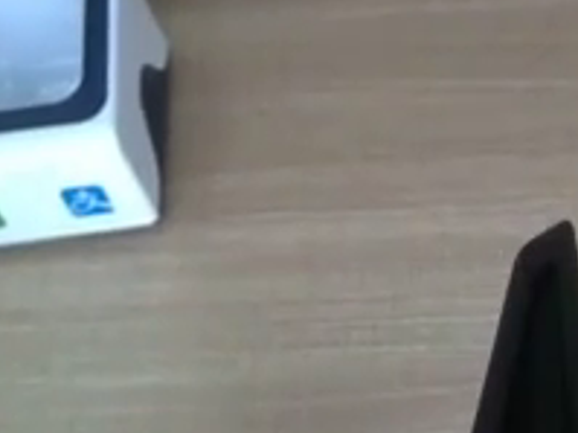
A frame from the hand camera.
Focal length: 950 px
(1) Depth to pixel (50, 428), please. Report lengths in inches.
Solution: 14.6 in
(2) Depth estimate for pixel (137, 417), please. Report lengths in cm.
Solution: 36.7 cm
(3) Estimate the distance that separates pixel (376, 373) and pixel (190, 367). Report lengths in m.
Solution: 0.071 m
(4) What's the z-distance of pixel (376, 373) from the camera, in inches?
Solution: 14.2 in
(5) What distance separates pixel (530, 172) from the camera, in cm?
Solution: 40.1 cm
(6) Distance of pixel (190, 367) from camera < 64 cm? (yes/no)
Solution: yes
